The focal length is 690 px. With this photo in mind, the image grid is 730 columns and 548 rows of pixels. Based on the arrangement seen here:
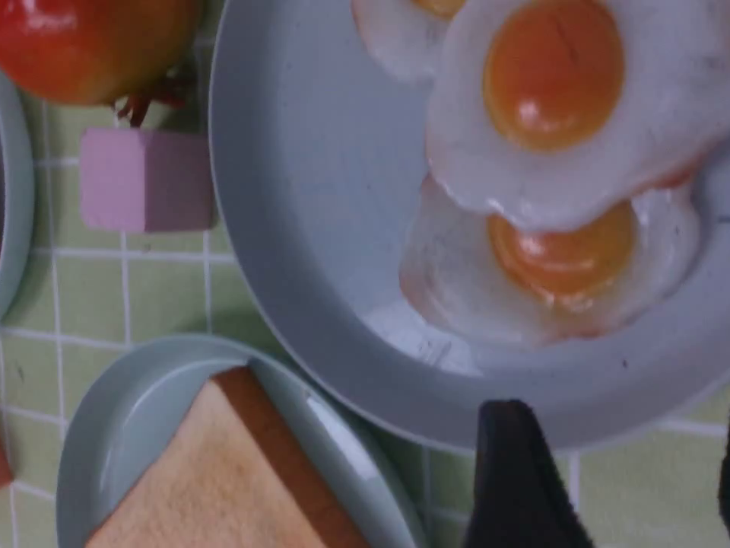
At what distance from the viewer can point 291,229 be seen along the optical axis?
0.245 m

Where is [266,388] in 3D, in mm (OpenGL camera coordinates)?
(-37, -43, -260)

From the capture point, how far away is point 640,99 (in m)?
0.176

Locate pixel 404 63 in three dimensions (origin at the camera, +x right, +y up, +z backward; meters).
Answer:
(0.012, 0.066, -0.218)

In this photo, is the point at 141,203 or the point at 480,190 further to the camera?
the point at 141,203

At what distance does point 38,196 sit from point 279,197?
149 mm

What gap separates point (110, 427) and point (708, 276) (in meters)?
0.245

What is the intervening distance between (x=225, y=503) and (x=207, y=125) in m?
0.144

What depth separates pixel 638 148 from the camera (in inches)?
7.00

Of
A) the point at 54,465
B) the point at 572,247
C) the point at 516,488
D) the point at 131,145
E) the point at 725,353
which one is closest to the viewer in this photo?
the point at 516,488

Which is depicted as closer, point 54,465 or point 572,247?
point 572,247

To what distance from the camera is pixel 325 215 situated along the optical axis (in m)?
0.241

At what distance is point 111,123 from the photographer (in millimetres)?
297

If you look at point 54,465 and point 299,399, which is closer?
point 299,399

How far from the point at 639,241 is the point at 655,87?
0.039 meters

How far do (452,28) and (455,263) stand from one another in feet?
0.228

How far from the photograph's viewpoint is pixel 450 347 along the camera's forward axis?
218 millimetres

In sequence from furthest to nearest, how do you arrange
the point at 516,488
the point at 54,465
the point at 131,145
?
the point at 54,465 > the point at 131,145 > the point at 516,488

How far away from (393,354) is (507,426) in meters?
0.126

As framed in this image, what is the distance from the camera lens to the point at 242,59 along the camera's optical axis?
241 millimetres

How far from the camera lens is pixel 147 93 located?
0.827 ft

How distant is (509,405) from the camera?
107 millimetres

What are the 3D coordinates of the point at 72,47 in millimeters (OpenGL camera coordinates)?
(-93, 72, -219)
